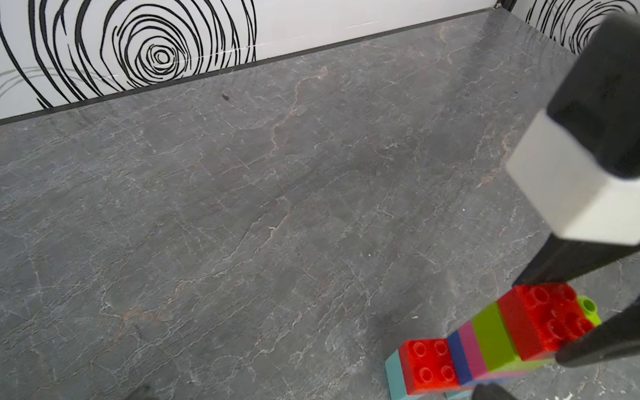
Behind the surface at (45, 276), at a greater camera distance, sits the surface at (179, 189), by 7.3 cm.
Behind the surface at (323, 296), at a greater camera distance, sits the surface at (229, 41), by 20.8 cm.
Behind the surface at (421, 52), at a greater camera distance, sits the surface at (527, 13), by 17.5 cm.
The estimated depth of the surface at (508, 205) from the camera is 41.5 cm.
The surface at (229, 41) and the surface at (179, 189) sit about 27.0 cm from each other.
